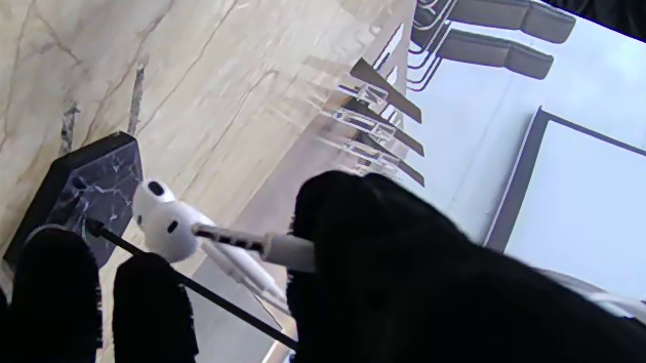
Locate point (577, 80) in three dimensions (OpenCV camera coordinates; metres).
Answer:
(0.468, -0.186, 1.220)

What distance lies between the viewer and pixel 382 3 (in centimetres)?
82.9

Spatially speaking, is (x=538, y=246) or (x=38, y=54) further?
(x=538, y=246)

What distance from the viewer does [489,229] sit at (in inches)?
34.70

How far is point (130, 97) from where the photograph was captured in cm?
27.2

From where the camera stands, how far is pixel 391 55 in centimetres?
113.8

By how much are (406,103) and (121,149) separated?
2.724ft

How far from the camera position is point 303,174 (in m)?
0.819

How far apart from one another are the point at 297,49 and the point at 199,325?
31.2cm

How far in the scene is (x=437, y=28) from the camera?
3.930 ft

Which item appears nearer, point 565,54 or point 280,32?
point 280,32

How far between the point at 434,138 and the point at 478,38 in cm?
31.2

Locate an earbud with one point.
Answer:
[167,220]

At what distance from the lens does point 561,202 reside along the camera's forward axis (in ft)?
3.207

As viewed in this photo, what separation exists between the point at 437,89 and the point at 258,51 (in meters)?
0.726

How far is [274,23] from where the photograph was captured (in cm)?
42.7

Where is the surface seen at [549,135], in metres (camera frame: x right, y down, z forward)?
(0.378, -0.074, 1.093)

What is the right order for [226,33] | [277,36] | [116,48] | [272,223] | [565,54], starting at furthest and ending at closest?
[565,54] → [272,223] → [277,36] → [226,33] → [116,48]
